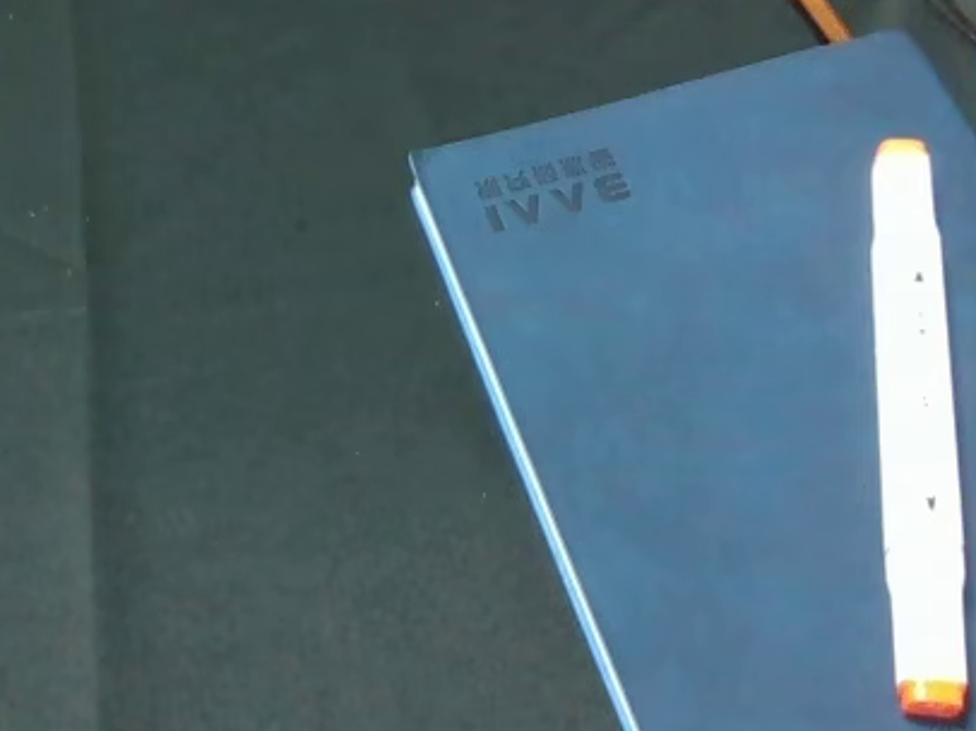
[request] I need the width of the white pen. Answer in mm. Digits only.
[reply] 19
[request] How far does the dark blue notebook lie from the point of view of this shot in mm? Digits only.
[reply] 388
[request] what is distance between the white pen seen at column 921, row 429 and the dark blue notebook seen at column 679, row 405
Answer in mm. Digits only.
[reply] 60
